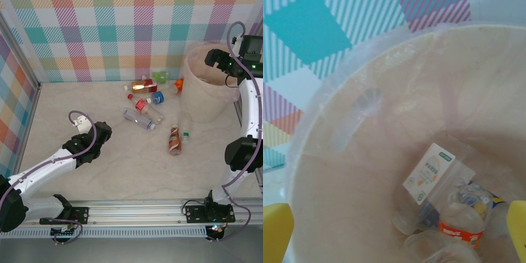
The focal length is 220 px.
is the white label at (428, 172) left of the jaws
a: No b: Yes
a
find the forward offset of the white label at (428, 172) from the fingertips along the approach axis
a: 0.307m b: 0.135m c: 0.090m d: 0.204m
d
